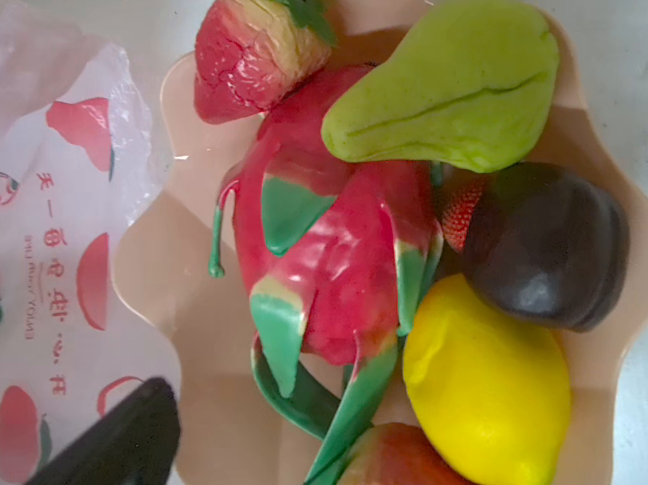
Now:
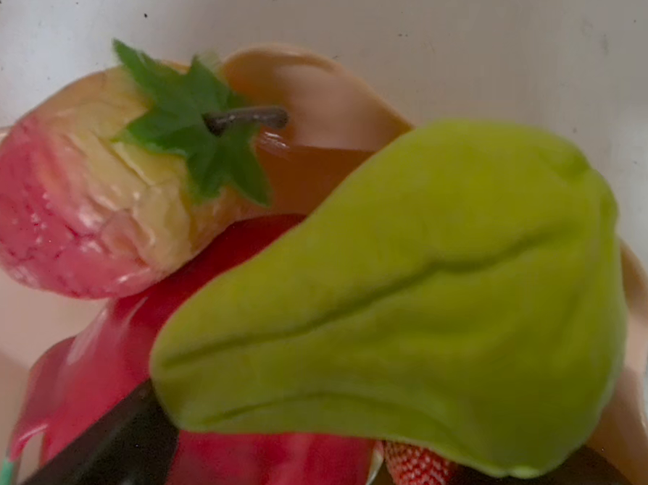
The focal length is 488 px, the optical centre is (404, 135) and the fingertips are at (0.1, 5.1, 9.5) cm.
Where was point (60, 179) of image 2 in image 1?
[232, 19]
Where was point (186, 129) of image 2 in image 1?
out of view
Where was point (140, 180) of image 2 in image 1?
[269, 14]
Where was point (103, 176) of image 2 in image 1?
[252, 13]
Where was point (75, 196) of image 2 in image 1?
[240, 25]
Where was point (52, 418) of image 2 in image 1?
[238, 176]
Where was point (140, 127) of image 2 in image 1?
out of view
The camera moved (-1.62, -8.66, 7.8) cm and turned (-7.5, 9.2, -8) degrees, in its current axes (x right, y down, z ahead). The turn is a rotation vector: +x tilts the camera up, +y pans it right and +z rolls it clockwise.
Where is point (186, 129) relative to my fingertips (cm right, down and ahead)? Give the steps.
Same point in image 1: out of view, so can't triangulate
Depth ≈ 11.4 cm
Right of the camera = (x - centre x) * depth / focal length = (186 - 404) * 11.4 / 488 = -5.1 cm
Down from the camera = (y - centre y) * depth / focal length = (129 - 135) * 11.4 / 488 = -0.1 cm
From the fingertips = (right, down, depth) - fingertips = (-5.1, -0.1, 11.4) - (0.1, 5.1, 9.5) = (-5.2, -5.2, 1.9) cm
Would closing now pinch that exact spot? no
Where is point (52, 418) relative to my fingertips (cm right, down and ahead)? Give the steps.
Same point in image 1: (238, 176)
Lens distortion: small
With the camera's turn undone = (238, 176) rotated by (7.5, -9.2, 8) degrees = (145, 82)
Shift in y = 82 - 418 = -336 px
Pixels from centre = 82 - 135 = -53 px
Depth = (focal length * move down - pixels from centre * move ahead) / shift = (488 * (-8.66) - (-53) * 7.8) / (-336) = (-4226.08 - (-413.4)) / (-336) = -3812.68 / (-336) = 11.3 cm
Right of the camera ≈ -8.2 cm
Down from the camera ≈ 6.1 cm
From the fingertips = (right, down, depth) - fingertips = (-8.2, 6.1, 11.3) - (0.1, 5.1, 9.5) = (-8.3, 1.0, 1.8) cm
Would closing now pinch that exact spot? no
